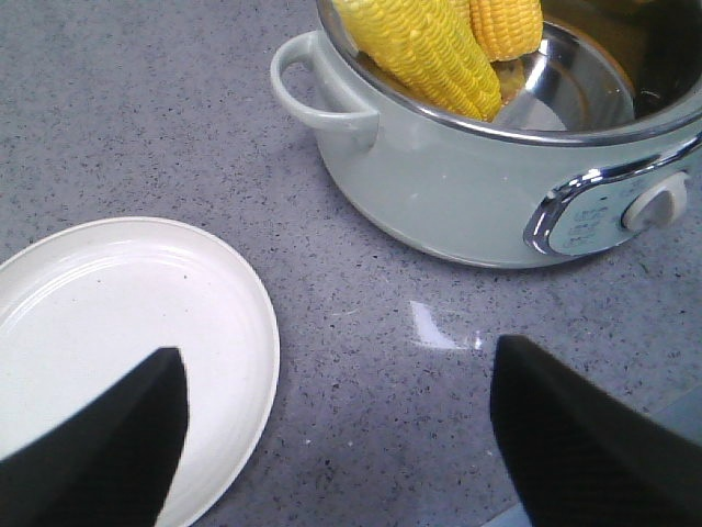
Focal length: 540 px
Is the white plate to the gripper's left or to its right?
Left.
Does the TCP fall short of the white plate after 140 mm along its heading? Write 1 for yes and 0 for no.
1
